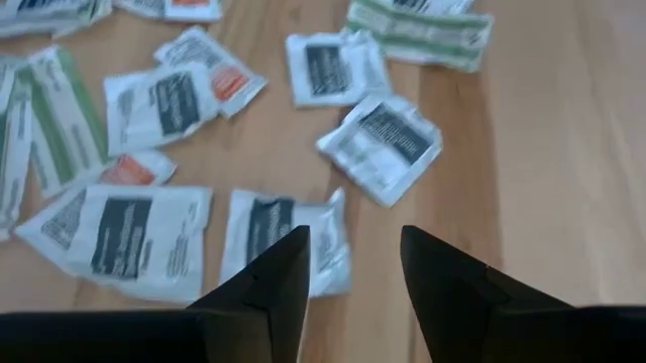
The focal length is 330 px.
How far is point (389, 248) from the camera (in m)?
0.15
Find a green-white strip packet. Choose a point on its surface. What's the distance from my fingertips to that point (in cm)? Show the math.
Where the fingertips would meet: at (359, 236), depth ≈ 10.9 cm
Green-white strip packet: at (422, 39), depth ≈ 20.4 cm
Forward = object depth - fingertip depth = 20.4 - 10.9 = 9.5 cm
Right of the fingertips ≈ 4.9 cm
Down from the fingertips ≈ -10.7 cm
Straight-line distance = √(forward² + right² + down²) = √(9.5² + 4.9² + (-10.7)²) = 15.1 cm
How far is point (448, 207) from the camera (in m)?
0.16
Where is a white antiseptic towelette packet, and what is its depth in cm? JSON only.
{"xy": [236, 84], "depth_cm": 18.2}
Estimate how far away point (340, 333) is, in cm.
13.7
